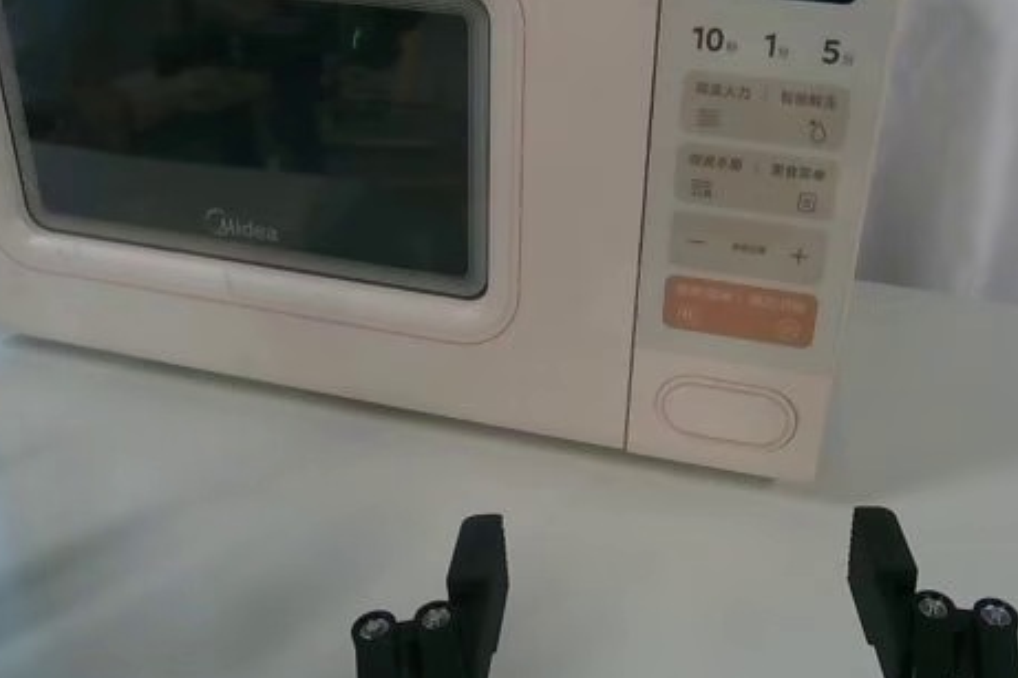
(1) What's the physical length of the button at 714,409?
Solution: 5.6 cm
